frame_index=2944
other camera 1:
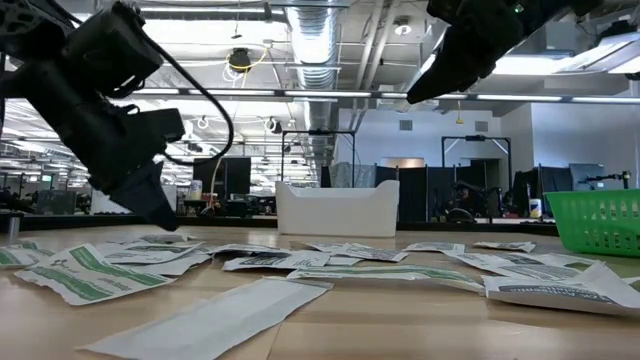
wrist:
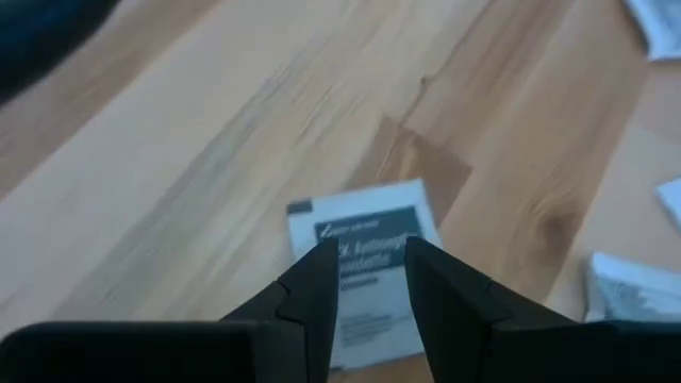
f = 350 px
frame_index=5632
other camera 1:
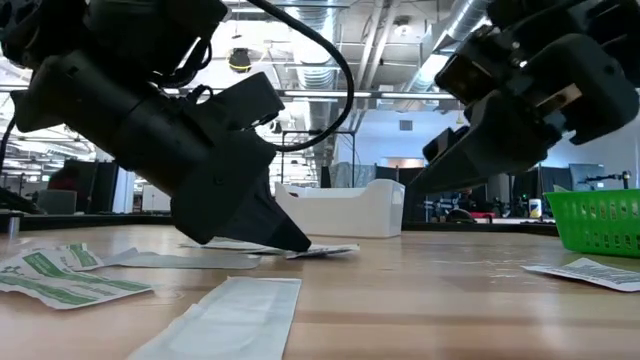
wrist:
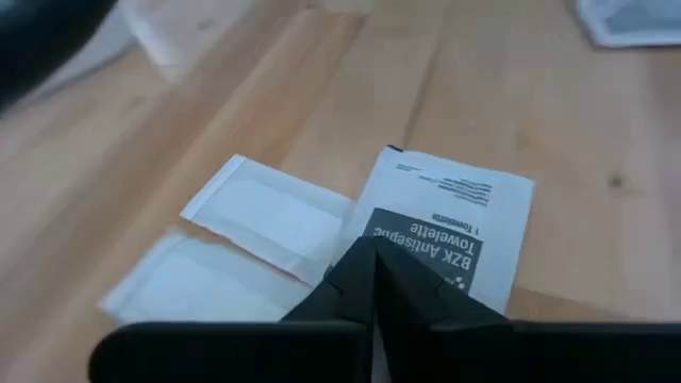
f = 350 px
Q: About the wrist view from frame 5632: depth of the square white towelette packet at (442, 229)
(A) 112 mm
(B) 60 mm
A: A
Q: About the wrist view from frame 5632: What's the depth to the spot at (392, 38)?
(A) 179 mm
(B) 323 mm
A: A
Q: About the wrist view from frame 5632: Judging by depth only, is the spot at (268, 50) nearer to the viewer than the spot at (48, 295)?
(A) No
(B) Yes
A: A
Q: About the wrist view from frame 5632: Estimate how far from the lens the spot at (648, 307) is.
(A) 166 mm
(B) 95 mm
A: B
